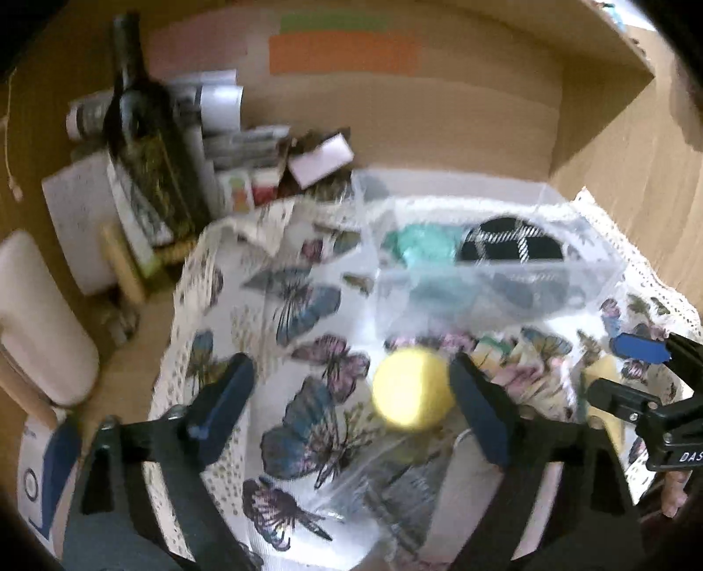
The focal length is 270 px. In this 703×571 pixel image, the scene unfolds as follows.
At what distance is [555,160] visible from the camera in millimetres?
388

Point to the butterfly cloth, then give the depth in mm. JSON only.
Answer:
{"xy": [308, 308], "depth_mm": 218}

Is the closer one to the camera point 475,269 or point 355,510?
point 355,510

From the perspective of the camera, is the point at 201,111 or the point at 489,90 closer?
the point at 201,111

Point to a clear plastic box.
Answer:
[505, 272]

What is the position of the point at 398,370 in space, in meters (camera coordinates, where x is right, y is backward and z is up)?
(0.024, -0.134, -0.046)

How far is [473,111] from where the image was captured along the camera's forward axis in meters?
0.336

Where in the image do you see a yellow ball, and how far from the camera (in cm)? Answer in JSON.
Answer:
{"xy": [411, 389], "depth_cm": 12.7}

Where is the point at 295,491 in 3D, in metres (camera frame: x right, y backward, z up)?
(-0.029, -0.106, -0.107)

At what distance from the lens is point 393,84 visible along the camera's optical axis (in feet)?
0.985

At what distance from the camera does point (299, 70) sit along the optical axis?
0.884 ft

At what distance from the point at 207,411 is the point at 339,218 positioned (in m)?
0.260

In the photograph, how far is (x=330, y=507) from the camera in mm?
99

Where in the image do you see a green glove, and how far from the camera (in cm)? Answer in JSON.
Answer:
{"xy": [418, 246], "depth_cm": 23.7}

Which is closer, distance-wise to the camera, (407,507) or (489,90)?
(407,507)

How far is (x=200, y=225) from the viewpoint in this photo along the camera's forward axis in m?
0.214

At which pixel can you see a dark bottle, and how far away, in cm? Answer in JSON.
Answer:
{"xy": [145, 132], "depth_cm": 13.5}

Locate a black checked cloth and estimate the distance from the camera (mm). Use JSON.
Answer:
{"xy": [512, 242], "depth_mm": 232}

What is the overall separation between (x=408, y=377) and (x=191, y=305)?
7.52 inches

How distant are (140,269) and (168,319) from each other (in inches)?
2.76

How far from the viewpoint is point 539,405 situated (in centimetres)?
10.4

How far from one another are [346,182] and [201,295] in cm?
21.7

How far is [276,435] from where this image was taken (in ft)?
0.441
